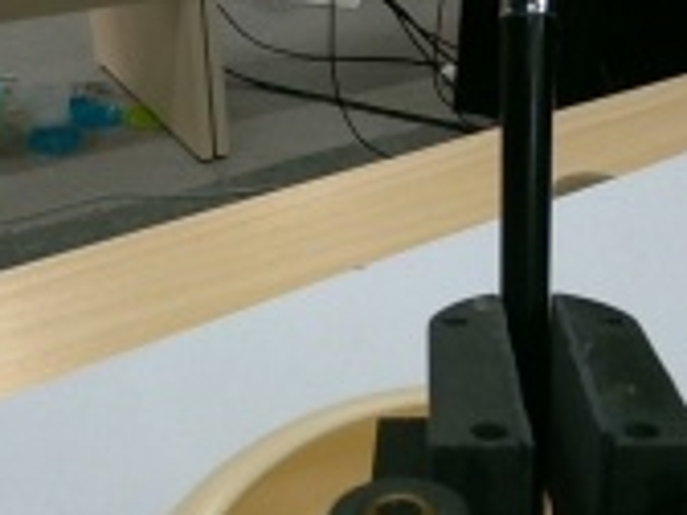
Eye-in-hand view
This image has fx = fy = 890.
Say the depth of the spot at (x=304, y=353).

about 12 inches

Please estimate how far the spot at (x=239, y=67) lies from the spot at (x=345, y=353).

about 75 inches

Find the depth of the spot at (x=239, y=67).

about 84 inches

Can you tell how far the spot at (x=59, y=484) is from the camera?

about 10 inches

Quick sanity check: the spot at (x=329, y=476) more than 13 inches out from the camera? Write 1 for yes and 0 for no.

0

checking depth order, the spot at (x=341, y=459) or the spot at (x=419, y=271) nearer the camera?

the spot at (x=341, y=459)

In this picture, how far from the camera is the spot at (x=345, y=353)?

about 12 inches

